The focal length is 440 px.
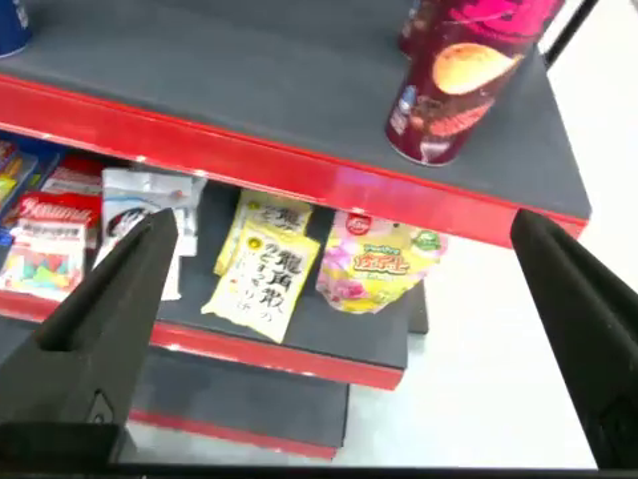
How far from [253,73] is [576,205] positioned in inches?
11.19

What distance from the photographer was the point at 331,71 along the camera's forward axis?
0.393 metres

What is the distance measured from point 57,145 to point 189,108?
57.7cm

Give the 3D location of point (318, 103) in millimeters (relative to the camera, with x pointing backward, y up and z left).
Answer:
(-362, 112, 0)

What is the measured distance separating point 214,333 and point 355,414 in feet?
2.068

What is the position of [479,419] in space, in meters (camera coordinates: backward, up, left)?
(-1.226, -0.502, -0.446)

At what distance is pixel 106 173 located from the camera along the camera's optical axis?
2.273ft

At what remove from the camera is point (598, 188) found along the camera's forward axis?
1.859 m

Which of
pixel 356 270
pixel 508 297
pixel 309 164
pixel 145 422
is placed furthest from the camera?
pixel 508 297

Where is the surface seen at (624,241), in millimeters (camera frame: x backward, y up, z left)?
(-1742, -8, -1197)

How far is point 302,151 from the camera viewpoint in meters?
0.328

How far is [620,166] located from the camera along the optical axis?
1963 millimetres

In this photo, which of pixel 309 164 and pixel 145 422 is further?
pixel 145 422

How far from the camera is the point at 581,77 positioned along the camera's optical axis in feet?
7.290

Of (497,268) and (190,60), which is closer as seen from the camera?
(190,60)

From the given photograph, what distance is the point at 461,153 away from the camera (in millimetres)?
360

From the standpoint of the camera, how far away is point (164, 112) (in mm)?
319

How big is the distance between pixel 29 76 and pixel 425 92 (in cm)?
28.1

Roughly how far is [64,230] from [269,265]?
317mm

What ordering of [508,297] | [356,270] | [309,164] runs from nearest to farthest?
[309,164], [356,270], [508,297]

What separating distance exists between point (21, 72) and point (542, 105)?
44.8 cm

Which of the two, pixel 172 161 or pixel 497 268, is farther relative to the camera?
pixel 497 268

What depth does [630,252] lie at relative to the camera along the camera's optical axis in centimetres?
172.5
